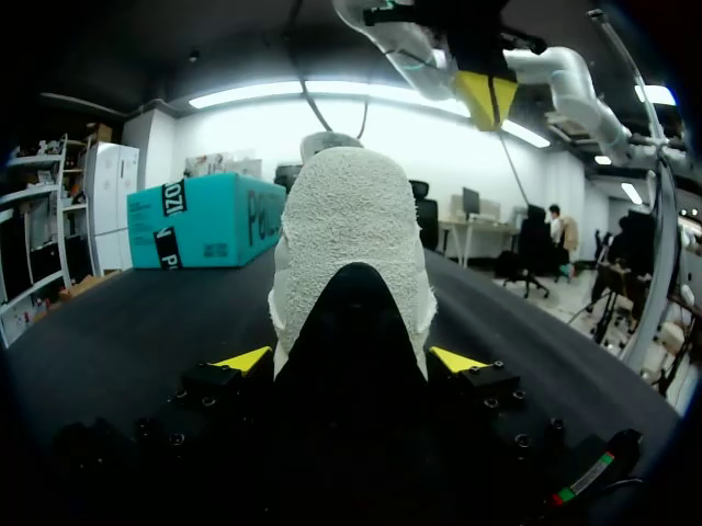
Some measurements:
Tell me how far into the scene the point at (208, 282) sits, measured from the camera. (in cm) 28.1 centimetres.
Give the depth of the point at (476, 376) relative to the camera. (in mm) 69 millimetres.
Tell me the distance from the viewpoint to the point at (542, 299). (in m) 2.028 metres.
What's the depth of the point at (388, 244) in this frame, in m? 0.091 metres.
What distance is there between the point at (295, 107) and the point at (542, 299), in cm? 402.5 centimetres.
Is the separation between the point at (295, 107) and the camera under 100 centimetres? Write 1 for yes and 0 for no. 0
